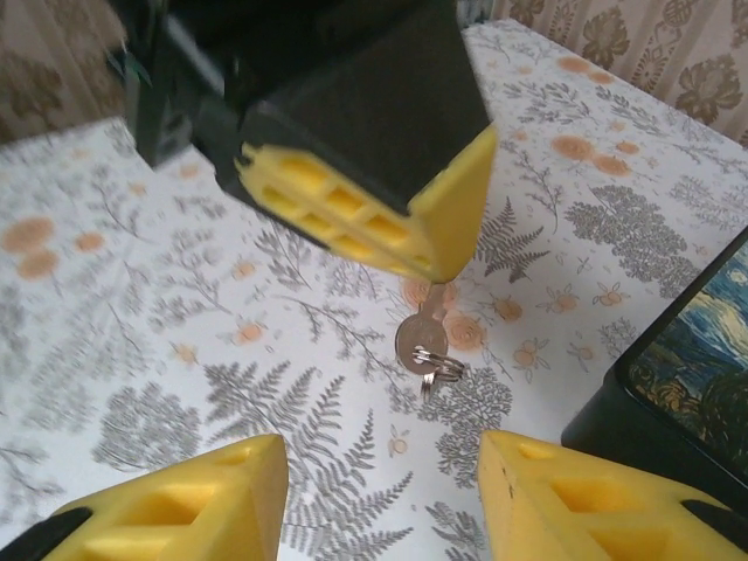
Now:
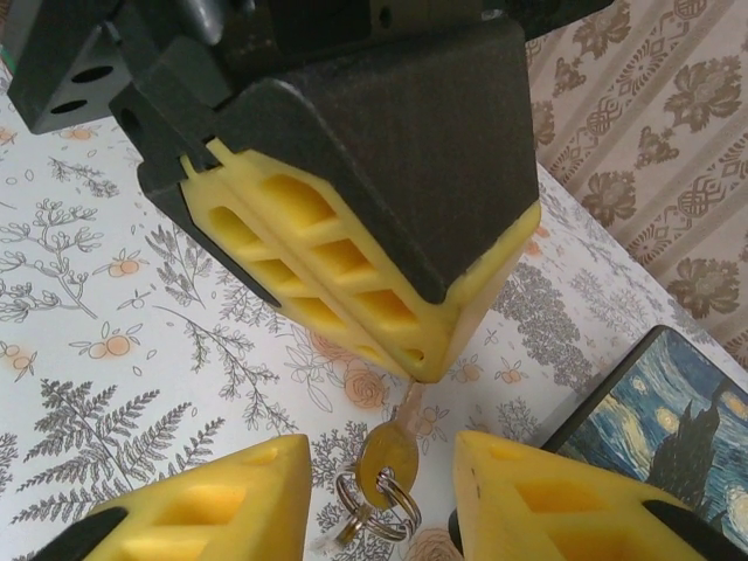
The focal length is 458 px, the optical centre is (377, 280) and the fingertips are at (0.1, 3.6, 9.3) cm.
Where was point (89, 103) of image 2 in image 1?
[178, 141]
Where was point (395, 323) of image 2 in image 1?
[397, 239]
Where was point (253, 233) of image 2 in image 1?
[290, 199]
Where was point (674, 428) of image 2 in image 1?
out of view
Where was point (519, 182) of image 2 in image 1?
[463, 116]
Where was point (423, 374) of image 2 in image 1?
[435, 276]
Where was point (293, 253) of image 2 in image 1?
[317, 206]
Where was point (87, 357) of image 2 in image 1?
[231, 344]
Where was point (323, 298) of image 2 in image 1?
[348, 233]
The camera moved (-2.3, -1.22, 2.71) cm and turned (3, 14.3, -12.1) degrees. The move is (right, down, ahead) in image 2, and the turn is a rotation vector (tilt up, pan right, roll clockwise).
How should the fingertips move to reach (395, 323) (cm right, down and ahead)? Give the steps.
In image 1: (397, 239)
Lens distortion: small
With the camera's turn undone = (397, 239) rotated by (-3, -14.3, 12.1) degrees = (288, 255)
Parallax in x = 288 − 395 = -107 px
Pixels from centre = 288 − 377 = -89 px
Depth = (focal length × move right − pixels from centre × move ahead) ÷ parallax = (458 × (-2.3) − (-89) × 2.71) ÷ (-107) = (-1053.4 − (-241.19)) ÷ (-107) = -812.21 ÷ (-107) = 7.6 cm
Right of the camera = (x − centre x) × depth ÷ focal length = (395 − 377) × 7.6 ÷ 458 = 0.3 cm
Down from the camera = (y − centre y) × depth ÷ focal length = (323 − 280) × 7.6 ÷ 458 = 0.7 cm
Offset = (right, down, depth) − fingertips = (0.3, 0.7, 7.6) − (0.1, 3.6, 9.3) = (0.2, -2.9, -1.7) cm
Is that point where the fingertips would close? no
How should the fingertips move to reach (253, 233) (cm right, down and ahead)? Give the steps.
In image 1: (290, 199)
Lens distortion: small
With the camera's turn undone = (290, 199) rotated by (-3, -14.3, 12.1) degrees = (184, 188)
Parallax in x = 184 − 253 = -69 px
Pixels from centre = 184 − 377 = -193 px
Depth = (focal length × move right − pixels from centre × move ahead) ÷ parallax = (458 × (-2.3) − (-193) × 2.71) ÷ (-69) = (-1053.4 − (-523.03)) ÷ (-69) = -530.37 ÷ (-69) = 7.7 cm
Right of the camera = (x − centre x) × depth ÷ focal length = (253 − 377) × 7.7 ÷ 458 = -2.1 cm
Down from the camera = (y − centre y) × depth ÷ focal length = (233 − 280) × 7.7 ÷ 458 = -0.8 cm
Offset = (right, down, depth) − fingertips = (-2.1, -0.8, 7.7) − (0.1, 3.6, 9.3) = (-2.2, -4.4, -1.6) cm
Is that point where the fingertips would close? no
